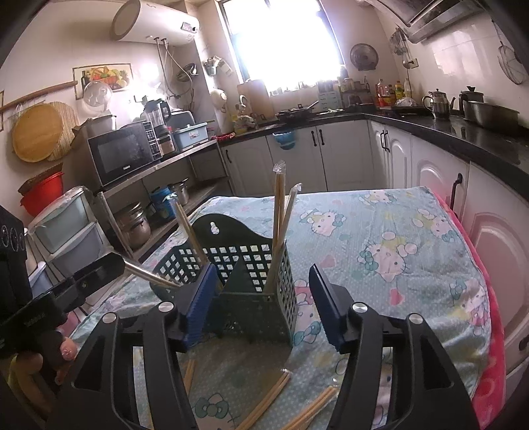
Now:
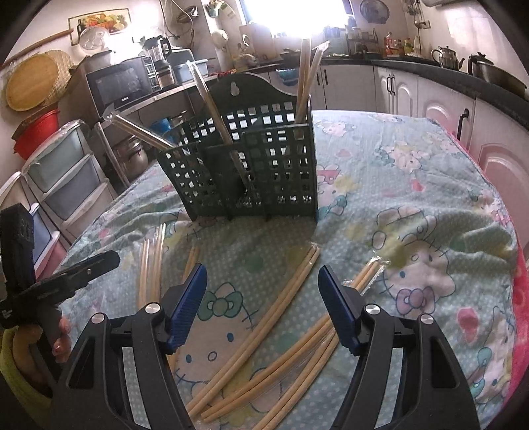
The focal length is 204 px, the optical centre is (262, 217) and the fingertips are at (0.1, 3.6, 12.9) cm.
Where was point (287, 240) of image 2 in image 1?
[264, 365]
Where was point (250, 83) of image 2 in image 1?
[228, 224]
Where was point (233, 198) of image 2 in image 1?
[220, 325]
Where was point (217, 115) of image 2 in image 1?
[200, 251]
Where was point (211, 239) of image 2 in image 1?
[205, 355]
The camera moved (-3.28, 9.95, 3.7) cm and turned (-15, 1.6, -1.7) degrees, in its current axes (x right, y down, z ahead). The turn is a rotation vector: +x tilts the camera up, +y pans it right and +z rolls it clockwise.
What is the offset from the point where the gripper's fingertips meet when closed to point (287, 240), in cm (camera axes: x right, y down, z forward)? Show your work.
Match in image 1: (264, 365)
Lens distortion: too large to triangulate
Estimated depth ≈ 20.7 cm
Right of the camera = (x - centre x) * depth / focal length = (287 - 262) * 20.7 / 204 = 2.5 cm
Down from the camera = (y - centre y) * depth / focal length = (240 - 217) * 20.7 / 204 = 2.3 cm
Offset = (right, down, depth) - fingertips = (2.5, 2.3, 20.7) - (0.1, 3.6, 12.9) = (2.4, -1.3, 7.8) cm
Between the fingers? no
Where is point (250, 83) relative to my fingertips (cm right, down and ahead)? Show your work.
Match in image 1: (228, 224)
Lens distortion: too large to triangulate
Estimated depth ≈ 19.7 cm
Right of the camera ≈ -1.4 cm
Down from the camera ≈ -15.4 cm
Offset = (right, down, depth) - fingertips = (-1.4, -15.4, 19.7) - (0.1, 3.6, 12.9) = (-1.5, -19.0, 6.8) cm
Between the fingers? no
